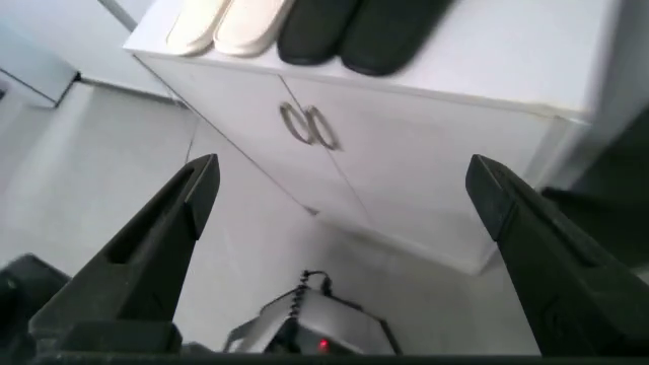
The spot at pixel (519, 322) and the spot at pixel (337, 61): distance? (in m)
Roughly 0.811m.
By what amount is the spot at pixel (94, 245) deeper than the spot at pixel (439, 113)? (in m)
Roughly 0.945m.
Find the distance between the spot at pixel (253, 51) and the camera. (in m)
Roughly 0.376m.
